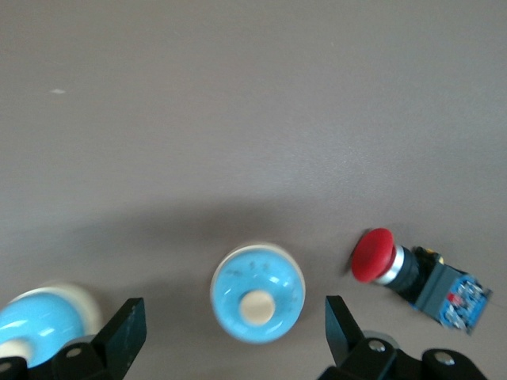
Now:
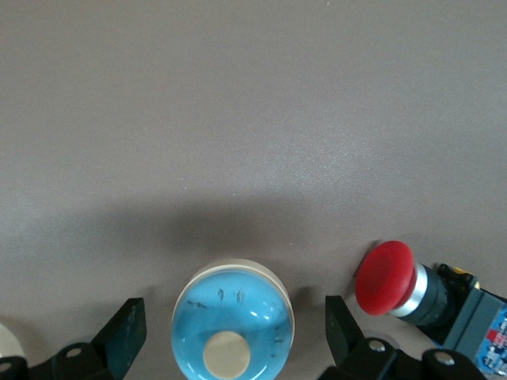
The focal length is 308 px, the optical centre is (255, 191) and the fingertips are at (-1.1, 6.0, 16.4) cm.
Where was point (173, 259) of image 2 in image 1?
[209, 243]
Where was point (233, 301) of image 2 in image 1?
[261, 270]
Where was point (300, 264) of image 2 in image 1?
[309, 246]
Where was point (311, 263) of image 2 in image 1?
[318, 245]
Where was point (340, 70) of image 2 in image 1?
[341, 96]
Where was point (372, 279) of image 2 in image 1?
[364, 256]
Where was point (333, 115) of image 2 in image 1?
[336, 131]
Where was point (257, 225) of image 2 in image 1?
[276, 216]
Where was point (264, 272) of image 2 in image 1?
[282, 251]
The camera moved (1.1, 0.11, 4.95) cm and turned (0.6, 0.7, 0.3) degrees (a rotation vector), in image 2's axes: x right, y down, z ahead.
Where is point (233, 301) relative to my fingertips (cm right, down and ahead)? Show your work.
In image 1: (261, 270)
Lens distortion: small
With the camera's turn undone = (261, 270) rotated by (-0.6, -0.7, -0.3) degrees = (258, 273)
Parallax in y = 273 − 301 = -28 px
Pixels from centre = 273 − 191 = 82 px
Depth = (focal length × move down − pixels from centre × move ahead) / parallax = (308 × 0.11 − 82 × 4.95) / (-28) = (33.88 − 405.9) / (-28) = -372.02 / (-28) = 13.3 cm
Right of the camera = (x − centre x) × depth / focal length = (233 − 255) × 13.3 / 308 = -1.0 cm
Down from the camera = (y − centre y) × depth / focal length = (301 − 191) × 13.3 / 308 = 4.8 cm
From the fingertips = (right, down, depth) − fingertips = (-1.0, 4.8, 13.3) − (-1.1, 6.0, 16.4) = (0.1, -1.2, -3.1) cm
If I closed now, would that point be between the fingertips? maybe
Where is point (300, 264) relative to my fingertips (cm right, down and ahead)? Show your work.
In image 1: (309, 246)
Lens distortion: small
With the camera's turn undone = (309, 246) rotated by (-0.6, -0.7, -0.3) degrees = (306, 249)
Parallax in y = 249 − 264 = -15 px
Pixels from centre = 249 − 191 = 58 px
Depth = (focal length × move down − pixels from centre × move ahead) / parallax = (308 × 0.11 − 58 × 4.95) / (-15) = (33.88 − 287.1) / (-15) = -253.22 / (-15) = 16.9 cm
Right of the camera = (x − centre x) × depth / focal length = (300 − 255) × 16.9 / 308 = 2.5 cm
Down from the camera = (y − centre y) × depth / focal length = (264 − 191) × 16.9 / 308 = 4.0 cm
From the fingertips = (right, down, depth) − fingertips = (2.5, 4.0, 16.9) − (-1.1, 6.0, 16.4) = (3.6, -2.0, 0.5) cm
If I closed now, would that point be between the fingertips? no
